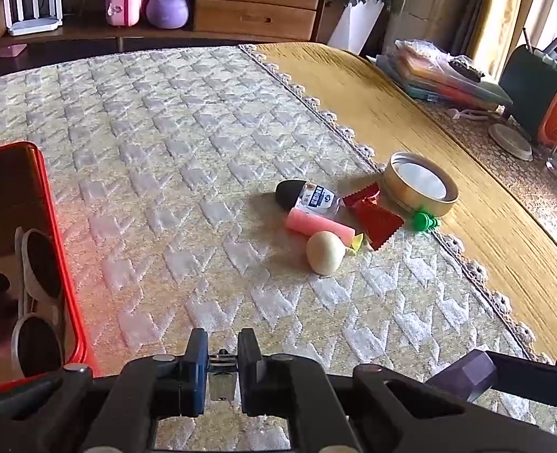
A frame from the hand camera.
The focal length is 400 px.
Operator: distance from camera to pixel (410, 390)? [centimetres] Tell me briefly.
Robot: Pixel (410, 390) appears at a camera distance of 8.5 cm.
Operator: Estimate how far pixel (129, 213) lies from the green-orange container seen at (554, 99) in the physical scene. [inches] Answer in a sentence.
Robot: A straight line from the green-orange container seen at (554, 99) to pixel (129, 213) would be 24.3 in long.
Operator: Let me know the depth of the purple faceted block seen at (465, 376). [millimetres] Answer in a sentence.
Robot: The range from the camera to the purple faceted block seen at (465, 376) is 157 mm.
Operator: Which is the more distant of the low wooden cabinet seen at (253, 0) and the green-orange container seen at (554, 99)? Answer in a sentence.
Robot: Comparing the green-orange container seen at (554, 99) and the low wooden cabinet seen at (253, 0), the more distant object is the low wooden cabinet.
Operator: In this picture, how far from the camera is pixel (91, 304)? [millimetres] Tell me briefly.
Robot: Pixel (91, 304) has a depth from the camera of 230 mm.
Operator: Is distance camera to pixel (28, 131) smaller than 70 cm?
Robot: yes
